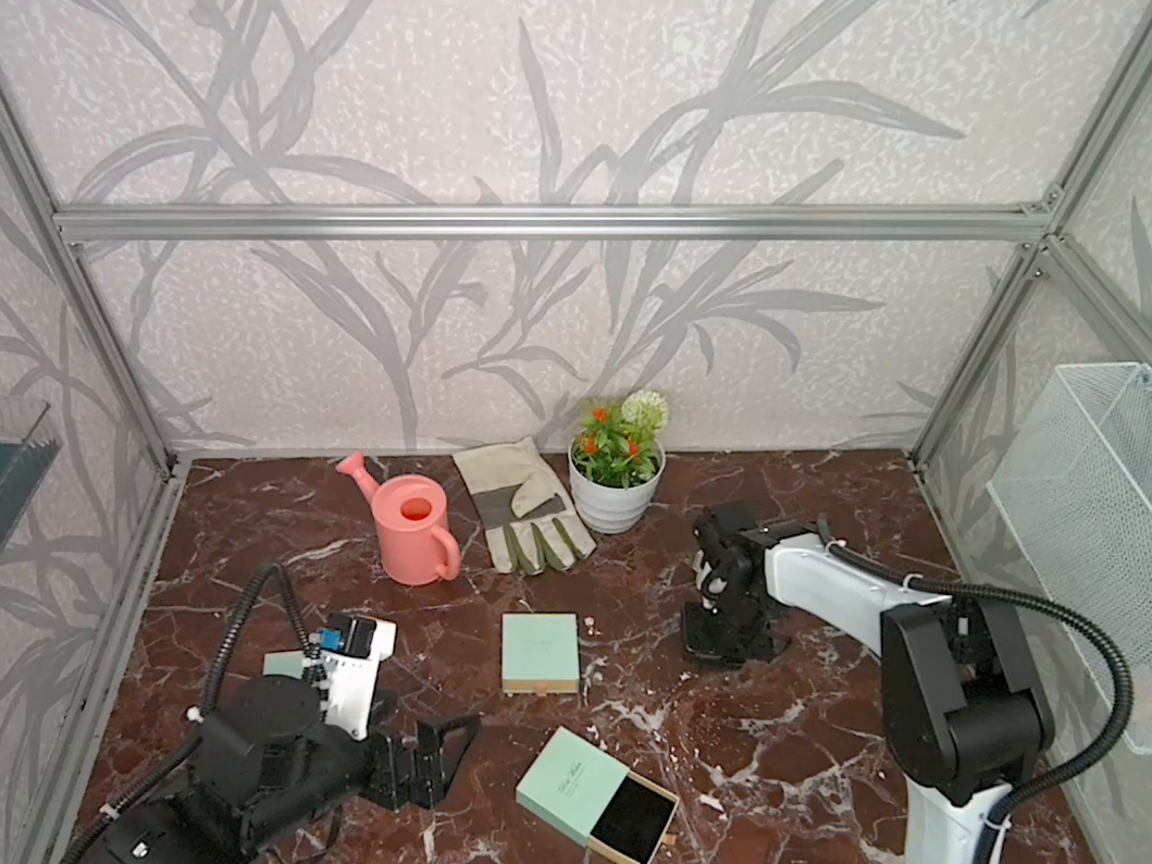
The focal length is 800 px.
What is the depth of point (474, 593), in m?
1.076
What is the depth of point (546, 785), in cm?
87.3
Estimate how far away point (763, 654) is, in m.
0.900
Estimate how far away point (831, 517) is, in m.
1.162
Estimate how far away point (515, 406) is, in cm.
120.9
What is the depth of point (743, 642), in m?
0.870
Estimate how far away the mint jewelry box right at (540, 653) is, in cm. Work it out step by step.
Endpoints: (499, 653), (580, 653)
Physical span ≈ 9.8 cm
Apparent span = 580 - 499 = 81 px
Distance = focal length × physical span / apparent span = 800 × 9.8 / 81 = 96.8 cm
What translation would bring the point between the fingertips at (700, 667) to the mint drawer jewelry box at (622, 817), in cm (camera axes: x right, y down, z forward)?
-11.7, 13.1, -15.2
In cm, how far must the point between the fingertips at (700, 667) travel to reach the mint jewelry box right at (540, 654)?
20.0
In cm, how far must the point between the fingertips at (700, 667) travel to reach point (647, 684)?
6.9
